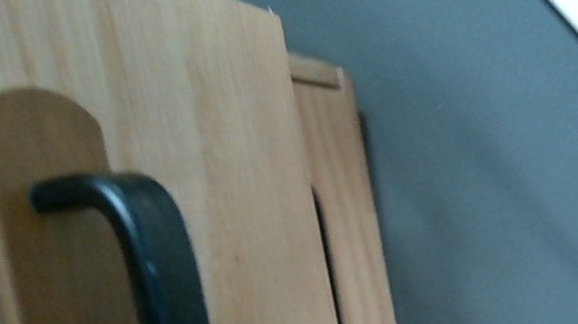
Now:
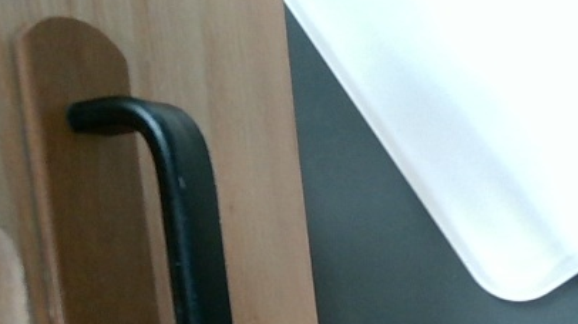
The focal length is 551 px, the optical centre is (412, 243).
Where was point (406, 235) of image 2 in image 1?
out of view
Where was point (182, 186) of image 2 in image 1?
moved
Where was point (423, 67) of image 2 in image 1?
out of view
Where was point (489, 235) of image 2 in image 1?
out of view
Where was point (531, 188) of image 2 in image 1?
out of view
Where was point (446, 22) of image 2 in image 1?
out of view
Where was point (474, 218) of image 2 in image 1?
out of view
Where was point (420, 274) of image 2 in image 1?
out of view
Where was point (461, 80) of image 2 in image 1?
out of view
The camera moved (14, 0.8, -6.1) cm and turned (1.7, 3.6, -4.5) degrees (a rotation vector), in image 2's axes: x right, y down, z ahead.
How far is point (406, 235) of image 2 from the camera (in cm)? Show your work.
Match in image 1: out of view, so can't triangulate
Estimated depth ≈ 39.2 cm
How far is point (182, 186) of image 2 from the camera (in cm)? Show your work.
Match in image 1: it moved, so can't triangulate
Estimated depth ≈ 12.3 cm
